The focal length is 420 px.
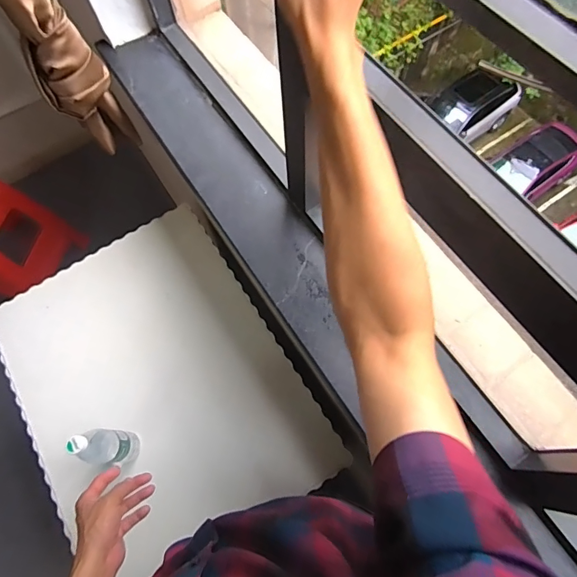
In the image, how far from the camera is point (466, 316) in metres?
0.713

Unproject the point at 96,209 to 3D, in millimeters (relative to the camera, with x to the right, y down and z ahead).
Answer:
(-903, -371, 1966)

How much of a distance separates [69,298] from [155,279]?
0.226 m

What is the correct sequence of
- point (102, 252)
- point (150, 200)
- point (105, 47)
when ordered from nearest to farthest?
point (105, 47) → point (102, 252) → point (150, 200)

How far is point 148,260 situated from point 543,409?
3.012 ft

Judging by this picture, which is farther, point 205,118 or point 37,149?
point 37,149

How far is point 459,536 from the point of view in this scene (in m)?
0.228

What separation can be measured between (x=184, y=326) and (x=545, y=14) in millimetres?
882

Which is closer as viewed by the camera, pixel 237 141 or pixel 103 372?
pixel 237 141

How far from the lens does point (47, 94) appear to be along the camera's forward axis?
2.875ft

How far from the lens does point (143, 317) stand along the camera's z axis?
104.9 cm

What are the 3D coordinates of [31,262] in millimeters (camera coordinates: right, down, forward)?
(-964, -98, 1568)

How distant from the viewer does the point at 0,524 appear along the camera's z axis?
6.623 feet

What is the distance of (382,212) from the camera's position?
338mm

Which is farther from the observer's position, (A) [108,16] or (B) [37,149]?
(B) [37,149]

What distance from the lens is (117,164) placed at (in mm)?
1936

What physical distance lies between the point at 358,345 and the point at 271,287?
0.394 m

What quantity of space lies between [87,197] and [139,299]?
3.823ft

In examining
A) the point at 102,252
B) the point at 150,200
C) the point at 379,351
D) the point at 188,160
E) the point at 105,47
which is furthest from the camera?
the point at 150,200

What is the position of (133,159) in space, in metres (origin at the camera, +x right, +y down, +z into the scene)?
(-0.716, -0.594, 1.932)

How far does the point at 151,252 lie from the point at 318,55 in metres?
0.875

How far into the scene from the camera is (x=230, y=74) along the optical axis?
3.087 ft

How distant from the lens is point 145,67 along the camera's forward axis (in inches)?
36.88
